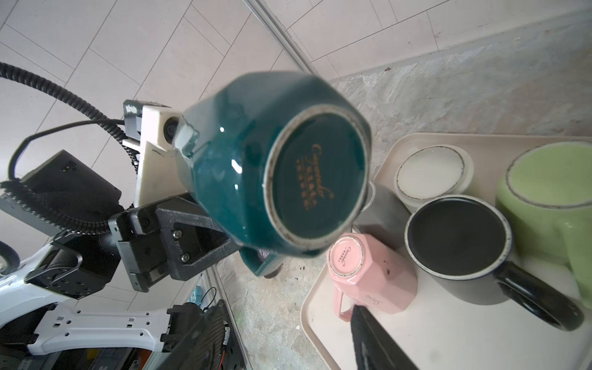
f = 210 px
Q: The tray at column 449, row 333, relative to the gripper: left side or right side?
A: right
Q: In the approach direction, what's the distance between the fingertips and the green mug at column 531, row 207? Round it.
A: roughly 3 inches
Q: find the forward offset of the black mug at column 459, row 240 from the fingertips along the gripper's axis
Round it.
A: roughly 4 inches
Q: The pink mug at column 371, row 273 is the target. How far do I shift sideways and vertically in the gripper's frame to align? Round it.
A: 4 inches right; 3 inches down
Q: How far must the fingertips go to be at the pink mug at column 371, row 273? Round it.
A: roughly 7 inches
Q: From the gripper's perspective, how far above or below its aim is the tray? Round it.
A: 6 inches down
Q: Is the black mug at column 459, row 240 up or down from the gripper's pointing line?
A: down
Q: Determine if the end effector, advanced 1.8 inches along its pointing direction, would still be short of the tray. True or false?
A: true
